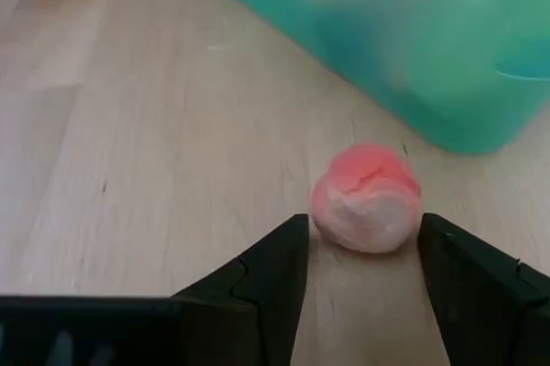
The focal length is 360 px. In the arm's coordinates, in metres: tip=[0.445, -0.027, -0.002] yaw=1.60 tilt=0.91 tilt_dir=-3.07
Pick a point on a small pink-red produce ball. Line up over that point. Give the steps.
Small pink-red produce ball: at (366, 205)
Spot straight below the gripper: (360, 232)
Error right in the picture ≈ 0.001 m
Error up in the picture ≈ 0.002 m
Picture right, in the arm's axes = (cos(yaw), sin(yaw)) = (cos(1.60), sin(1.60)) = (-0.029, 1.000)
Picture up, in the arm's axes = (-sin(yaw), cos(yaw)) = (-1.000, -0.029)
Move = error right × picture right + error up × picture up = 0.001 × (-0.029, 1.000) + 0.002 × (-1.000, -0.029) = (-0.002, 0.001) m
Goal = tip + move = (0.445, -0.027) + (-0.002, 0.001) = (0.443, -0.026) m
Distance to move = √((-0.002)² + 0.001²) = 0.002 m
Lined up before the move (within 0.02 m)? 0.002 < 0.02, so yes
